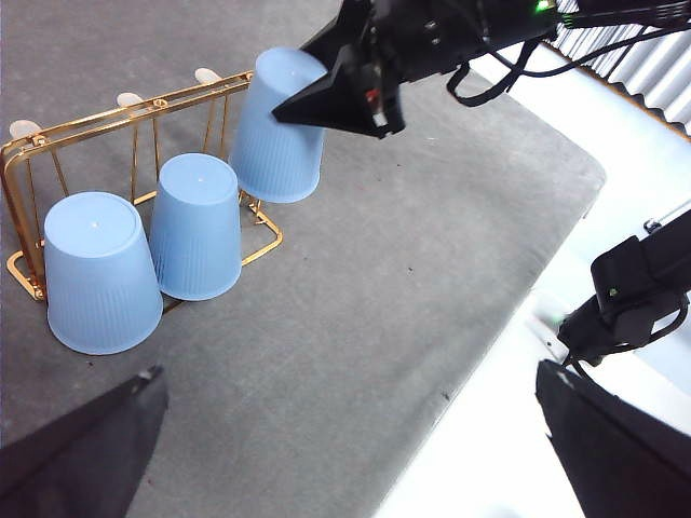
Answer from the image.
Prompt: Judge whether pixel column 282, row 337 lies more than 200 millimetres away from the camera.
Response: yes

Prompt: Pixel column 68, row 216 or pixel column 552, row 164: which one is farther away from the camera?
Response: Pixel column 552, row 164 is further away.

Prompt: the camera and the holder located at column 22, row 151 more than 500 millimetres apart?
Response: no

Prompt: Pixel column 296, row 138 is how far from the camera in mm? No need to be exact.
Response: 389 millimetres or so.

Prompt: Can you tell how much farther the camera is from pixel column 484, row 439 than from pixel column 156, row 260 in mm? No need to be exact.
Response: Around 79 millimetres, I think.

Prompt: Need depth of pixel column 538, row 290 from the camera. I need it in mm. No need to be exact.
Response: Close to 646 millimetres.

